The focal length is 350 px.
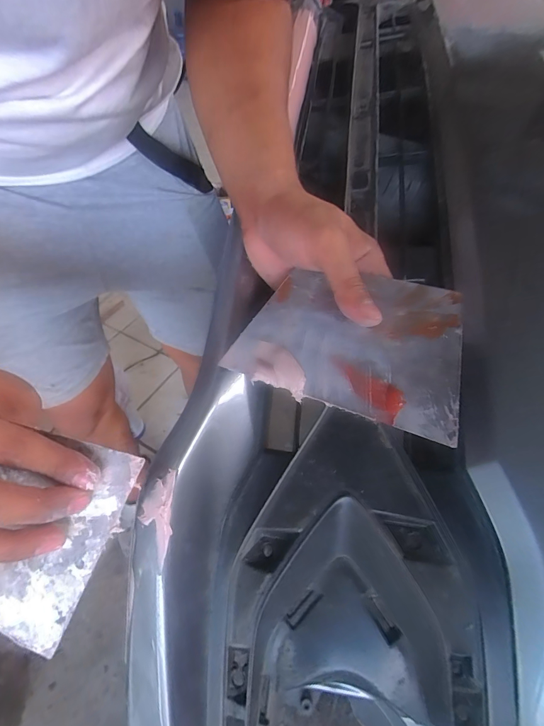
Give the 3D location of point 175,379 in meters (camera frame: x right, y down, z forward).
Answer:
(-0.327, 0.057, 1.204)

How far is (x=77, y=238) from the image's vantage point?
0.40 metres

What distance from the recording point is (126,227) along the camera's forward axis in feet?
1.38

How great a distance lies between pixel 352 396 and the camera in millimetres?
203

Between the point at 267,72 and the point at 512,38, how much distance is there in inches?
14.97

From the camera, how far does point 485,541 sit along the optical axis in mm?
226

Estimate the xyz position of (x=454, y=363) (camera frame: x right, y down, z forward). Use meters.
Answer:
(0.102, 0.000, 0.198)

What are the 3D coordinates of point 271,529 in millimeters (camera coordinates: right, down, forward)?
(-1, 116, 248)

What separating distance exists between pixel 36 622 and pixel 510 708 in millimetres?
288

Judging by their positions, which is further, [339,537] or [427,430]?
[339,537]

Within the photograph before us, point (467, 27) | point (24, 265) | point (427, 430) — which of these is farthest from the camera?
point (467, 27)

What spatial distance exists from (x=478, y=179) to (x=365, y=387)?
0.25 metres

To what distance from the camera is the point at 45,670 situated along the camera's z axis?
0.76 m

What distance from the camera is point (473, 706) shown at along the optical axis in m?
0.22

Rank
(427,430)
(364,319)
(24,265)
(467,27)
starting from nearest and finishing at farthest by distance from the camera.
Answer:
(427,430), (364,319), (24,265), (467,27)

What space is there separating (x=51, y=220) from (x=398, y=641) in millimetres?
490

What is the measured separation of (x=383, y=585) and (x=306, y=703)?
0.18 m

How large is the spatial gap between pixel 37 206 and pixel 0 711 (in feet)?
2.96

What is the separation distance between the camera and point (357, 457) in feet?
0.79

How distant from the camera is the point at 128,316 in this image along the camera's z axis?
1.41 m

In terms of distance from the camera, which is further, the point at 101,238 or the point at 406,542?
the point at 101,238

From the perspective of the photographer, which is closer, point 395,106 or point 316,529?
point 316,529

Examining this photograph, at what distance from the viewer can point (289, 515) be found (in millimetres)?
243
